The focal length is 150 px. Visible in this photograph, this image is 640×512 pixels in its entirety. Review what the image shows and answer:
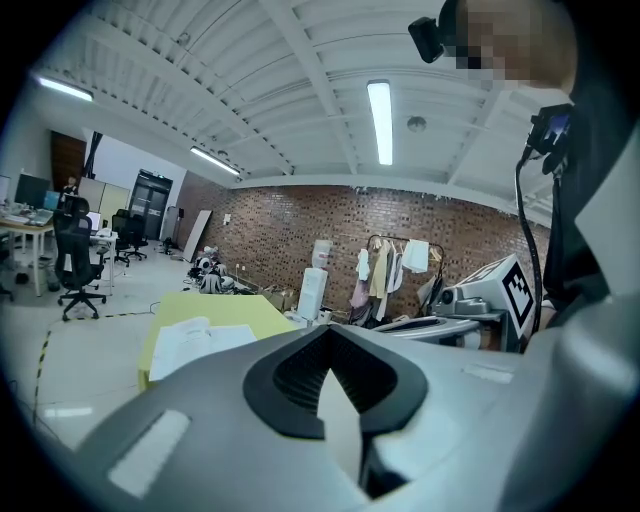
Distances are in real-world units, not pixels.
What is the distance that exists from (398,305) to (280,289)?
203.2cm

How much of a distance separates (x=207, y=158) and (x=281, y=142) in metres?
1.526

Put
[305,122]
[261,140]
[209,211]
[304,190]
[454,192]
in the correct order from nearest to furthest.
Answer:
[305,122] → [454,192] → [261,140] → [304,190] → [209,211]

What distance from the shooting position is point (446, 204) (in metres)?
2.032

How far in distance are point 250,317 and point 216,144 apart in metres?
3.716

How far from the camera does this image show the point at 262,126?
1942mm

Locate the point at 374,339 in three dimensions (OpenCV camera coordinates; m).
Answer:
(0.028, 0.048, 0.075)

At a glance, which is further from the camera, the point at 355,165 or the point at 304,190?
the point at 304,190

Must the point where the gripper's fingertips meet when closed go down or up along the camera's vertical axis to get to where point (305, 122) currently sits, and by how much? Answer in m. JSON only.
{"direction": "up", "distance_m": 1.770}

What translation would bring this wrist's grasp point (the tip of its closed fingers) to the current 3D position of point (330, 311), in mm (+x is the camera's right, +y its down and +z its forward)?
(106, 944, 2373)

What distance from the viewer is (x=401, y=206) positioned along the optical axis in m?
2.307

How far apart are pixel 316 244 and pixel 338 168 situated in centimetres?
162.7

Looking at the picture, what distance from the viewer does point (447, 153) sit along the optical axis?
1618 millimetres

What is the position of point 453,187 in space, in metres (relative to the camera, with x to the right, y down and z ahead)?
(2.206, -1.124, 1.982)

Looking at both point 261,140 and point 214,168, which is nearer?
point 261,140

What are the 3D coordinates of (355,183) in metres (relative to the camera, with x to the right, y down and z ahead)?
(0.585, -1.295, 2.620)

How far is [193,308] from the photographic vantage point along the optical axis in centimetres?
56.0

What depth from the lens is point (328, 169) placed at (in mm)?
2871

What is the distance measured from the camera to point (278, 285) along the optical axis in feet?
9.801

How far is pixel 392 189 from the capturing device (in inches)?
93.88

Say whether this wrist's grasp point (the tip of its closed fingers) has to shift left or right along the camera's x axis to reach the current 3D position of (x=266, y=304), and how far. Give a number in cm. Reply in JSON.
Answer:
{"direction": "left", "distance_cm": 36.6}

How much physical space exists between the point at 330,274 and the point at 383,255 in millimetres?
1117

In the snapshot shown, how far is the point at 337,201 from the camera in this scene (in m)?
2.730

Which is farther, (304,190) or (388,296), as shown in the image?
(304,190)

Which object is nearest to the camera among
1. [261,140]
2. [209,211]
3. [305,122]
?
[305,122]

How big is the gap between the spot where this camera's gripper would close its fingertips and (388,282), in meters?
1.782

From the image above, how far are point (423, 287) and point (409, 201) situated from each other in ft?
4.628
